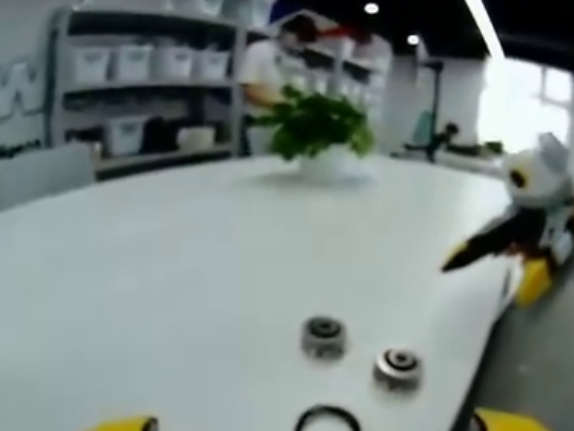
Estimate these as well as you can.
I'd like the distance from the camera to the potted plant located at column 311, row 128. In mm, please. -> About 921mm
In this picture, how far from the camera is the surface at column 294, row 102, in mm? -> About 989mm
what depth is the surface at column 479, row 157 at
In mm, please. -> About 3374mm
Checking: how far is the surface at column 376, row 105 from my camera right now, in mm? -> About 4468mm
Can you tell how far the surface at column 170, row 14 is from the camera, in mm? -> About 1957mm
